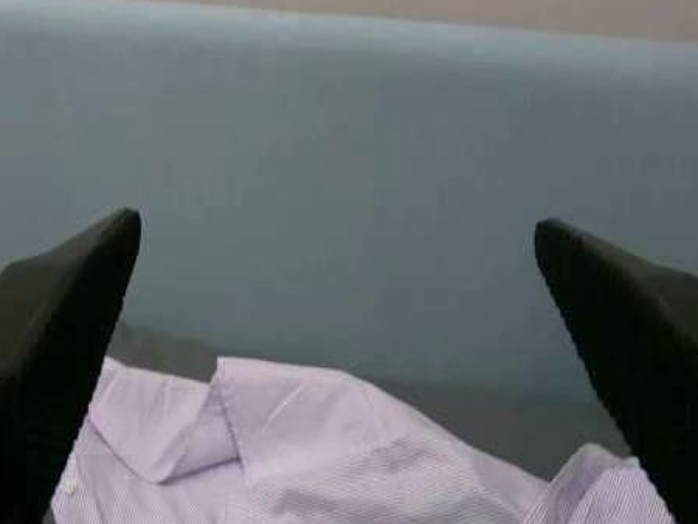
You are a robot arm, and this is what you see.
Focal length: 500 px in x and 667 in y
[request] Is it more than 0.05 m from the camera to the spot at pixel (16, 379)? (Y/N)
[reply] Y
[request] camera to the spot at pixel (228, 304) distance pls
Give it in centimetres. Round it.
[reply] Approx. 47 cm
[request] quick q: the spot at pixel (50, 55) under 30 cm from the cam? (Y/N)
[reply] N
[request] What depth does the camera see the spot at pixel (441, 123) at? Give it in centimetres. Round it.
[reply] Approx. 41 cm
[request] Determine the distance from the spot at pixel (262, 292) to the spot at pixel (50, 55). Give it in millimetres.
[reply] Approx. 249 mm
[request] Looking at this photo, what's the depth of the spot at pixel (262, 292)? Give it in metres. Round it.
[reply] Approx. 0.47 m
